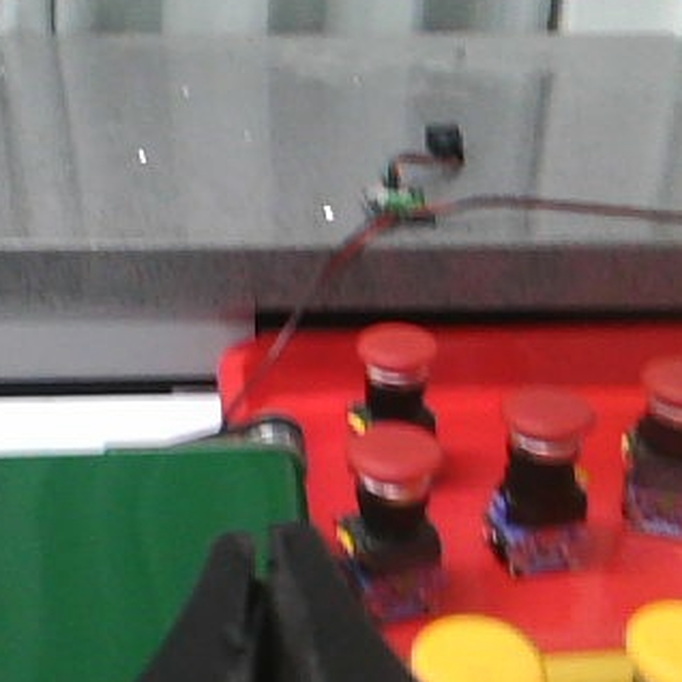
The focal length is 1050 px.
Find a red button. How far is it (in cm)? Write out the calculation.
Pixel: (397, 453)
Edge pixels: (348, 452), (440, 452)
Apparent span = 440 - 348 = 92 px
Physical span: about 3.5 cm
Depth = focal length * physical span / apparent span = 1050 * 3.5 / 92 = 39.9 cm
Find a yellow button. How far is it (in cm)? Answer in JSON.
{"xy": [479, 668], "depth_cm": 29.8}
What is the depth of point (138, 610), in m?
0.333
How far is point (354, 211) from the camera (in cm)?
59.7
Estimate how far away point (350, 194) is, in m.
0.625
